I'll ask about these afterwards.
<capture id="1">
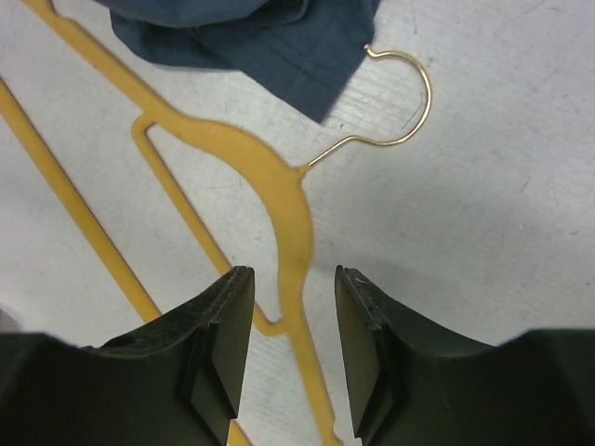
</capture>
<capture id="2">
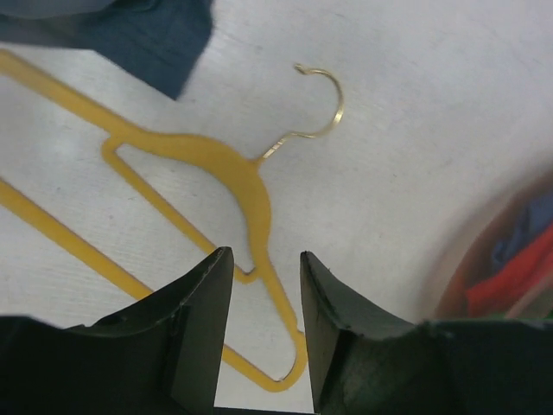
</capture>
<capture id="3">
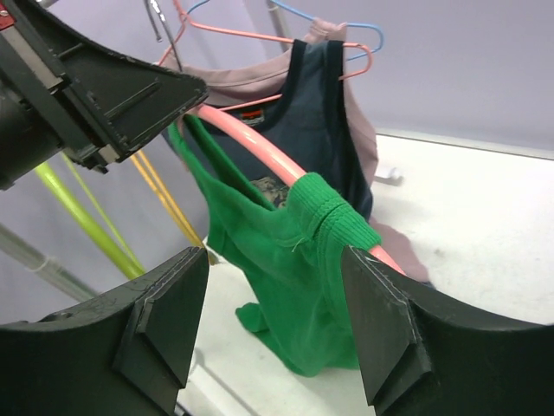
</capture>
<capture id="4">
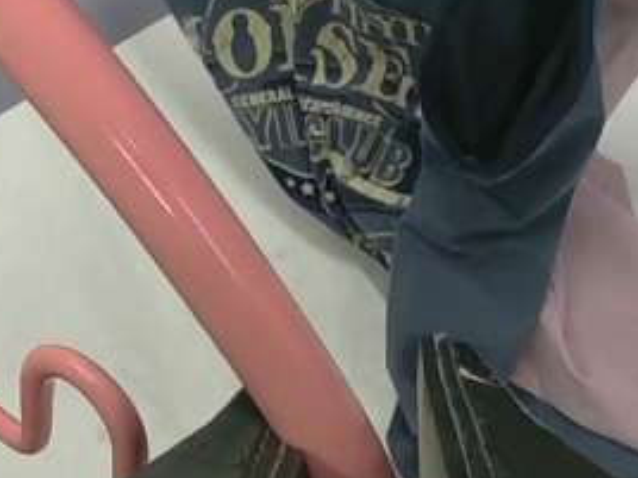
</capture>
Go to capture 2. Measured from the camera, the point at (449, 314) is 34.6 centimeters away.
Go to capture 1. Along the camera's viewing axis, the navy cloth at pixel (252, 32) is 18.4 centimeters out.
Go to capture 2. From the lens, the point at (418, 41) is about 24.0 centimeters away.
